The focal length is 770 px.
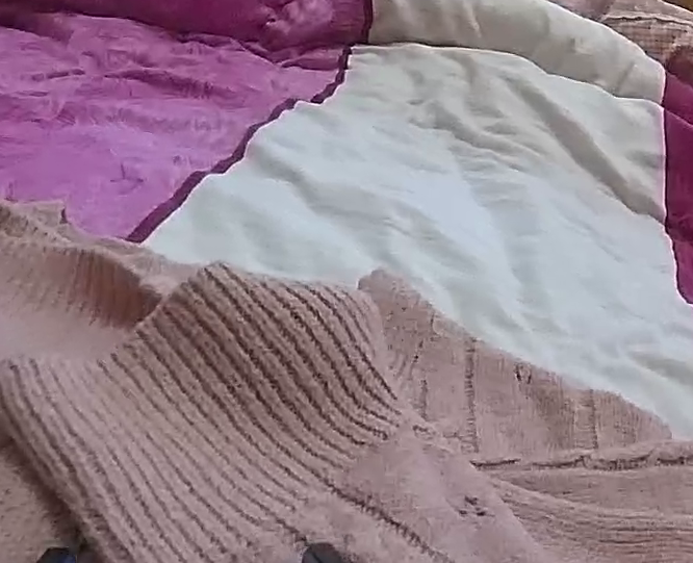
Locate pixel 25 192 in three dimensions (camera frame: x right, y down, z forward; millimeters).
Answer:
(-161, -49, 369)

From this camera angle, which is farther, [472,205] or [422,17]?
[422,17]

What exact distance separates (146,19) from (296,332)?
545mm

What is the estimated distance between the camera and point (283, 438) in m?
0.196

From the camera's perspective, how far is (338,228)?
1.290 ft

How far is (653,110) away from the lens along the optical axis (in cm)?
58.8

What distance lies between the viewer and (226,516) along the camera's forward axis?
0.164 meters

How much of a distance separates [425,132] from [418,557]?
0.428 meters

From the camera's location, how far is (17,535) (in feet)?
0.476

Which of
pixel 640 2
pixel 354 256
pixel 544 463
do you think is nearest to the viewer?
pixel 544 463

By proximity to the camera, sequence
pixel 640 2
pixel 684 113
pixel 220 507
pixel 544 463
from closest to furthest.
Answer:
pixel 220 507 < pixel 544 463 < pixel 684 113 < pixel 640 2

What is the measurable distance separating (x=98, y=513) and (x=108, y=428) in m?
0.027

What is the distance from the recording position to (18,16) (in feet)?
2.206

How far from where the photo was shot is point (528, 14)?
659mm

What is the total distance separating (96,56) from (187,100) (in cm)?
11.7

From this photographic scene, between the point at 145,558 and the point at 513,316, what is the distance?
0.764 ft

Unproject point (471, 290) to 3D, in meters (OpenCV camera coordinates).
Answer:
(0.058, 0.003, 0.355)

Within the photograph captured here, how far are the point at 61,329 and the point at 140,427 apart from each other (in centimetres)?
8.3

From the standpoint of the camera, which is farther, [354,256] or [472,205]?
[472,205]

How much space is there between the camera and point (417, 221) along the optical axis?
40.3 centimetres

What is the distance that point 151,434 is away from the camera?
0.176m

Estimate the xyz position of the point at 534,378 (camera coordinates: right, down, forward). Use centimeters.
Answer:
(7.2, 3.5, 28.7)

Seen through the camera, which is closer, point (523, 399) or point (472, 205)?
point (523, 399)
